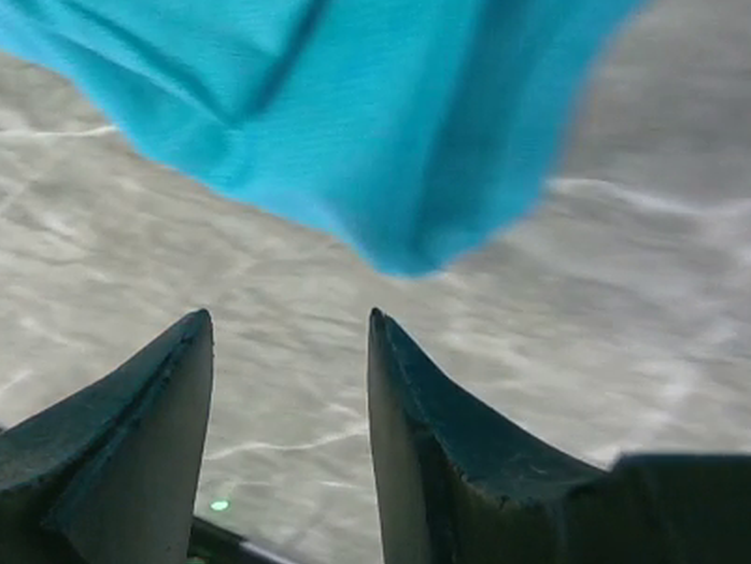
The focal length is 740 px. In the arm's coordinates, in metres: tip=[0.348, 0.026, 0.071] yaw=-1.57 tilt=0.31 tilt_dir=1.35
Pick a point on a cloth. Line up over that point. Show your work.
Cloth: pixel (339, 4)
Spot straight below the gripper: (340, 206)
Error right in the picture ~ -0.003 m
Error up in the picture ~ 0.048 m
Picture right, in the arm's axes = (cos(yaw), sin(yaw)) = (cos(-1.57), sin(-1.57)) = (0.001, -1.000)
Picture up, in the arm's axes = (-sin(yaw), cos(yaw)) = (1.000, 0.001)
Move = error right * picture right + error up * picture up = -0.003 * (0.001, -1.000) + 0.048 * (1.000, 0.001) = (0.048, 0.003) m
Target = tip + move = (0.348, 0.026) + (0.048, 0.003) = (0.396, 0.029) m
Length of the move = sqrt(0.048**2 + 0.003**2) = 0.048 m
Lined up before moving (within 0.02 m)? 0.048 >= 0.02, so no
